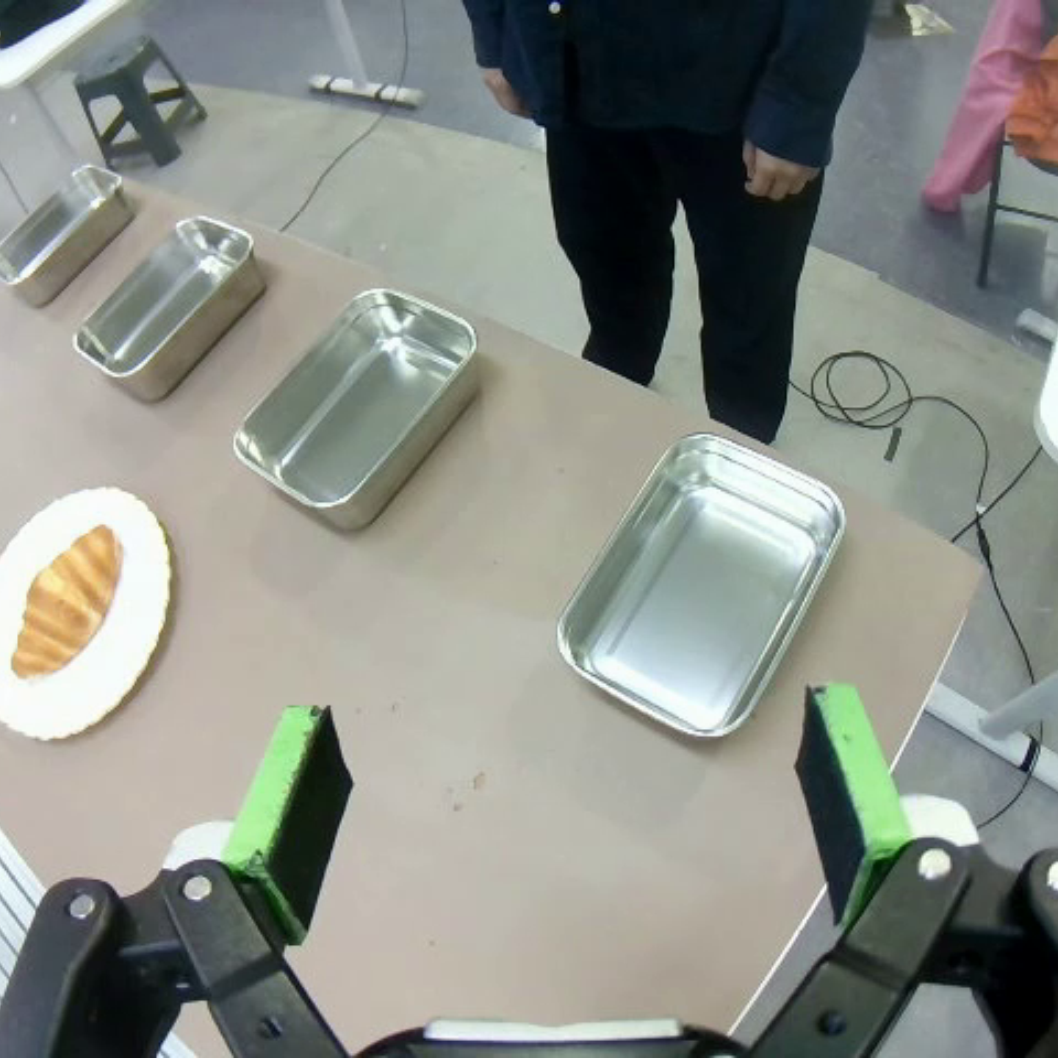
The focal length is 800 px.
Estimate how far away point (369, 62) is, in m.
2.472
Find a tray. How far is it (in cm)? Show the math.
Position in the image: (682, 622)
Edges: (615, 533), (792, 631)
Apparent size = sqrt((792 - 615)^2 + (631 - 533)^2) = 202 px
Physical size ≈ 13.1 cm
Distance = focal length * physical size / apparent size = 800 * 13.1 / 202 = 51.9 cm
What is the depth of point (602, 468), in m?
0.579
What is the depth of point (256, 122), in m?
2.445
